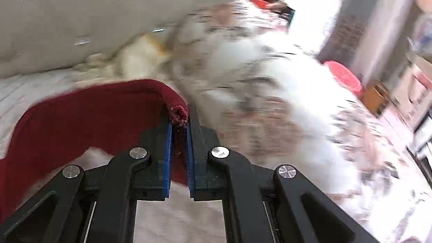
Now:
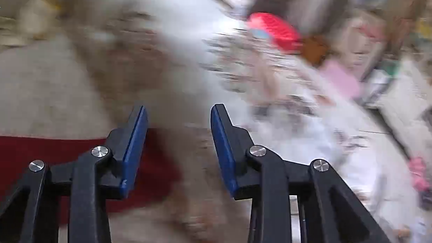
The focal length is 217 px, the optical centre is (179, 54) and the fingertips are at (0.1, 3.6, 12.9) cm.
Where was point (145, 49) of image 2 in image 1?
[274, 117]
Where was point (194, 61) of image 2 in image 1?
[321, 133]
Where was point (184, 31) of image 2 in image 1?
[306, 100]
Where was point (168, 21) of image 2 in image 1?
[293, 90]
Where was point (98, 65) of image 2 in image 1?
[218, 125]
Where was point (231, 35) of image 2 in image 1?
[347, 109]
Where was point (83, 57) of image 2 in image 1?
[197, 113]
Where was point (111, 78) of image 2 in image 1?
[235, 140]
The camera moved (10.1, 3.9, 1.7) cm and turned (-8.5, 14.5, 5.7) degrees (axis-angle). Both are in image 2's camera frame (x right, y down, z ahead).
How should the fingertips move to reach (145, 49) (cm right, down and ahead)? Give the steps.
Match in image 1: (274, 117)
Lens distortion: too large to triangulate
Estimated depth: about 27.2 cm
Right of the camera = (x - centre x) * depth / focal length = (145 - 179) * 27.2 / 217 = -4.3 cm
Down from the camera = (y - centre y) * depth / focal length = (49 - 54) * 27.2 / 217 = -0.6 cm
From the fingertips = (right, down, depth) - fingertips = (-4.3, -0.6, 27.2) - (0.1, 3.6, 12.9) = (-4.4, -4.2, 14.3) cm
Is that point where the fingertips would close? no
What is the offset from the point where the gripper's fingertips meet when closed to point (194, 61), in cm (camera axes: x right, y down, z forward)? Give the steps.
Match in image 1: (321, 133)
Lens distortion: too large to triangulate
Estimated depth: about 24.2 cm
Right of the camera = (x - centre x) * depth / focal length = (194 - 179) * 24.2 / 217 = 1.7 cm
Down from the camera = (y - centre y) * depth / focal length = (61 - 54) * 24.2 / 217 = 0.8 cm
From the fingertips = (right, down, depth) - fingertips = (1.7, 0.8, 24.2) - (0.1, 3.6, 12.9) = (1.6, -2.8, 11.3) cm
Is that point where the fingertips would close? no
